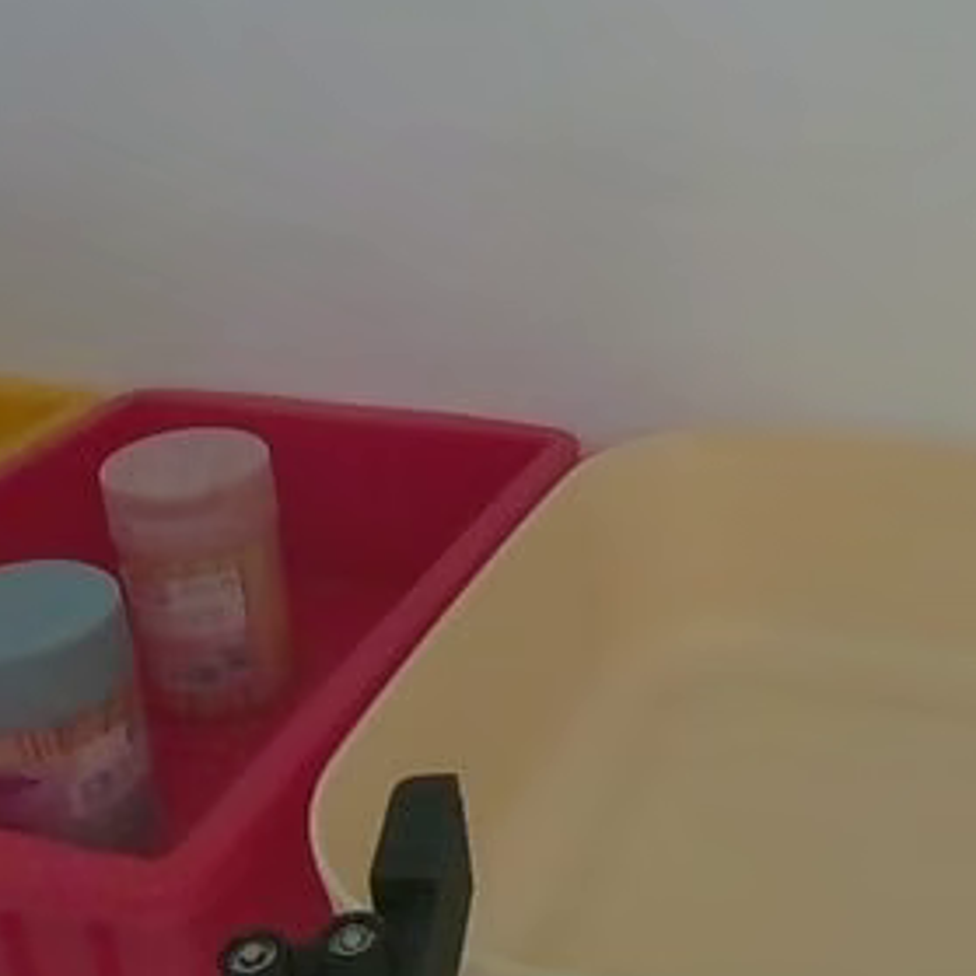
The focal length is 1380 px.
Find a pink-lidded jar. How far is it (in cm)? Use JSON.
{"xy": [190, 501], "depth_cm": 39.7}
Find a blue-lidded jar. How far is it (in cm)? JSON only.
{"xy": [19, 652], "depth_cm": 31.5}
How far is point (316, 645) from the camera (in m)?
0.465
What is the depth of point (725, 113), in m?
0.424
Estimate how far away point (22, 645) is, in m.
0.318
